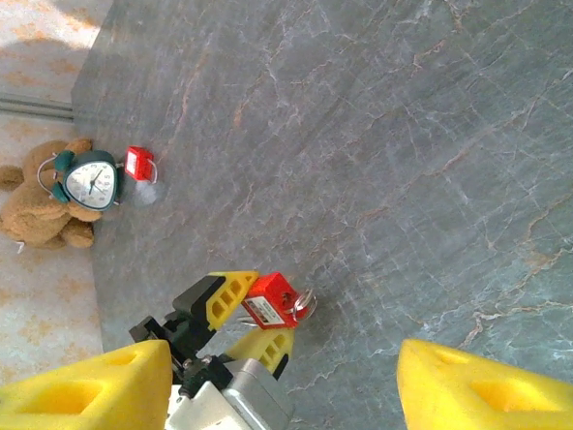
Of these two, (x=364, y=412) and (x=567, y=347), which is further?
(x=364, y=412)

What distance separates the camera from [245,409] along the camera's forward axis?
7.40 inches

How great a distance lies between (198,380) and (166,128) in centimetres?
37.2

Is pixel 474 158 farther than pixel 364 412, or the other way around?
pixel 364 412

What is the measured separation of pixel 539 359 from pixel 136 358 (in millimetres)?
207

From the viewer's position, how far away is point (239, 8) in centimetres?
37.2

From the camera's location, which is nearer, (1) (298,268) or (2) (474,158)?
(2) (474,158)

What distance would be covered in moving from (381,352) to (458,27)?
214 mm

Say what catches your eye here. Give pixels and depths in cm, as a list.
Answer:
- held padlock (272,300): 27.1 cm

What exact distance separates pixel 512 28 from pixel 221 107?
27.6cm

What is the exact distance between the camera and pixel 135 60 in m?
0.561

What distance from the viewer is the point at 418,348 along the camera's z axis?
3.29 inches

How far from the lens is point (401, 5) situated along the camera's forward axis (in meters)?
0.247

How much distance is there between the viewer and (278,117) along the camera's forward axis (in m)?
0.336

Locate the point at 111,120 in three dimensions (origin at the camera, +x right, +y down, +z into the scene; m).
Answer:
(-0.297, -0.161, 0.638)

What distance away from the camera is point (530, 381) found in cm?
6.9

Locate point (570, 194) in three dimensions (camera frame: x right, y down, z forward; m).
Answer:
(0.139, -0.010, 0.185)

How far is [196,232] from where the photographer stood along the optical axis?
44.5cm
